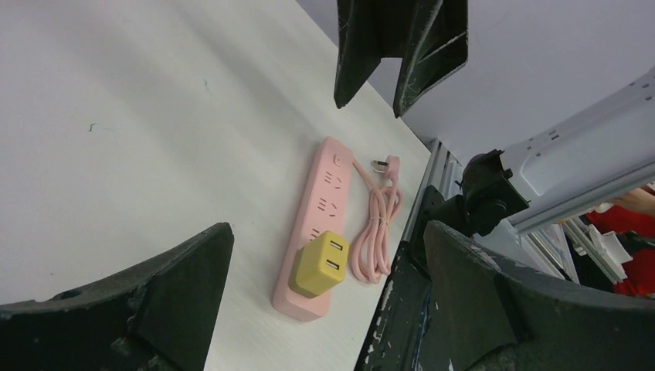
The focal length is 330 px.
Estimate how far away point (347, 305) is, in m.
0.341
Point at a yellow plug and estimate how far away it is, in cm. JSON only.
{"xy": [321, 258], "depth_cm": 25.2}
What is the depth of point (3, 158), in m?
0.216
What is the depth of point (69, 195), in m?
0.230
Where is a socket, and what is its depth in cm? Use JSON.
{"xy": [321, 212], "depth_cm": 34.3}
